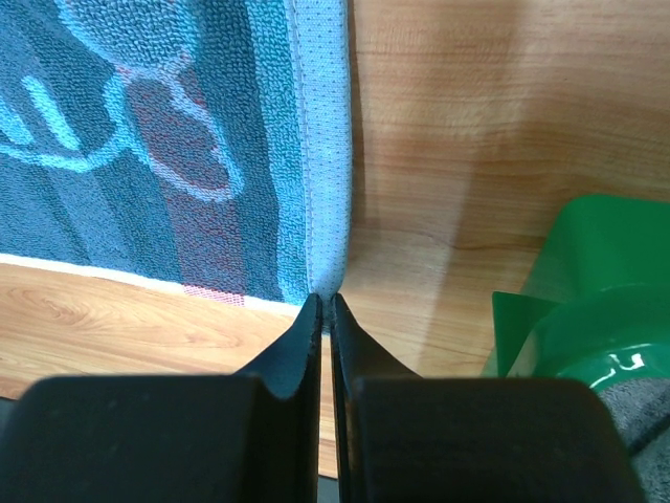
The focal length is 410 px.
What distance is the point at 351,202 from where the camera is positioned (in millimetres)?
126

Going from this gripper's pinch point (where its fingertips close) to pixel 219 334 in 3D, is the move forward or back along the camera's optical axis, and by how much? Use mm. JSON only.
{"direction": "forward", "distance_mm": 60}

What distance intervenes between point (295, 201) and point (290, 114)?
0.094ft

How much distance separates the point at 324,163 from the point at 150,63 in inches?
2.24

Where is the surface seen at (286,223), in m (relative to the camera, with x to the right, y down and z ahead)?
(-0.015, -0.009, 0.138)

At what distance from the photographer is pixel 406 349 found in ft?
0.591

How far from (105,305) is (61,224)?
0.060 meters

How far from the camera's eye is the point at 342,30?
9.7 centimetres

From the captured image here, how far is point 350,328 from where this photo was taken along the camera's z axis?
4.29 inches

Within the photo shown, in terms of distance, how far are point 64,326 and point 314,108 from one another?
0.736 ft

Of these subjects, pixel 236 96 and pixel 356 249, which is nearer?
pixel 236 96

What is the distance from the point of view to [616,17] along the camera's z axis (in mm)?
85

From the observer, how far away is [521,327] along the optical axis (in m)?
0.114

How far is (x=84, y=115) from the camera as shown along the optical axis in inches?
5.18

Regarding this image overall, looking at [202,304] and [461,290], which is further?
[202,304]

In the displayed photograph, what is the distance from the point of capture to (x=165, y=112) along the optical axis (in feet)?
0.405

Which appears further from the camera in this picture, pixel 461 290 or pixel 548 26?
pixel 461 290

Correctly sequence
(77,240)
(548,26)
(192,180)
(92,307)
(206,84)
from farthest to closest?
(92,307) → (77,240) → (192,180) → (206,84) → (548,26)

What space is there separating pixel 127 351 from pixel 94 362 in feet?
0.138

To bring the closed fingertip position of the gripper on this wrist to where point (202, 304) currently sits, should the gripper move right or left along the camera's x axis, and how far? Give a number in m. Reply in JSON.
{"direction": "left", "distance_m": 0.060}

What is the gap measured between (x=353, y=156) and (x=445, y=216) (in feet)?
0.115

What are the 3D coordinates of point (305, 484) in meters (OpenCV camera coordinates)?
(-0.004, 0.041, 0.071)

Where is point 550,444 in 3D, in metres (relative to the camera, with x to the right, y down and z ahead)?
(0.017, 0.015, 0.031)

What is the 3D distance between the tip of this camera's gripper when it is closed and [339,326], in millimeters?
39

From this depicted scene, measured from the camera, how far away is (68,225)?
0.559ft

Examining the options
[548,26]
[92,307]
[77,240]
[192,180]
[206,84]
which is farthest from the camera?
[92,307]

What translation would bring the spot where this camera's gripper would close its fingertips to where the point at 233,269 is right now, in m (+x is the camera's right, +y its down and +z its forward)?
(-0.037, -0.012, 0.012)
